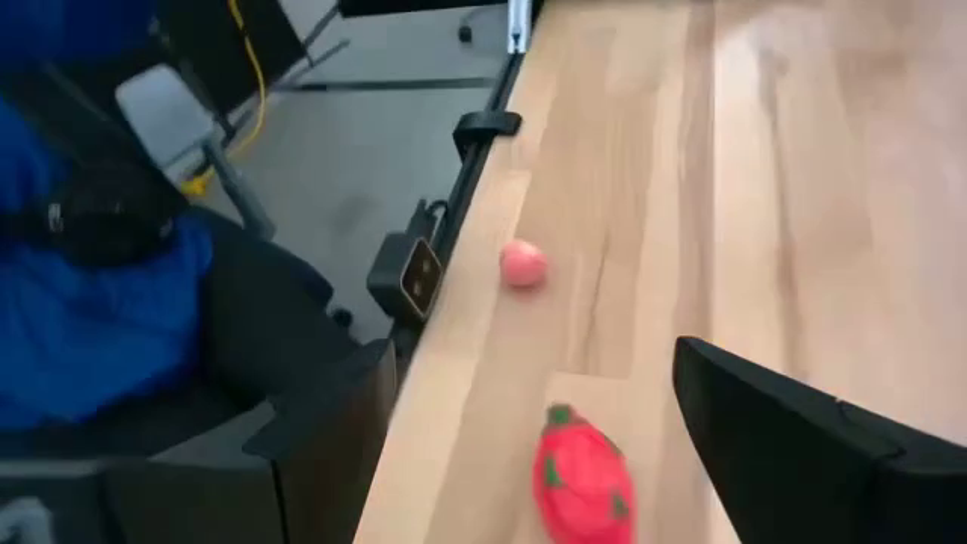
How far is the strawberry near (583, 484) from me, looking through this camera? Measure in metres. 0.219 m
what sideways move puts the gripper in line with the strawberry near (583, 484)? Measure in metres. right: 0.034 m
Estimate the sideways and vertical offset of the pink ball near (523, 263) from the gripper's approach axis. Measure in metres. right: 0.015 m and down: 0.052 m
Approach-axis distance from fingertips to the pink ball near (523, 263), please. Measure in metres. 0.213 m
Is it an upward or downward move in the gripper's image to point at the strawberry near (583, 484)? down
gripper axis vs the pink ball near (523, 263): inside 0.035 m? no
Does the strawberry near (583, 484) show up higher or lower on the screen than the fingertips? lower
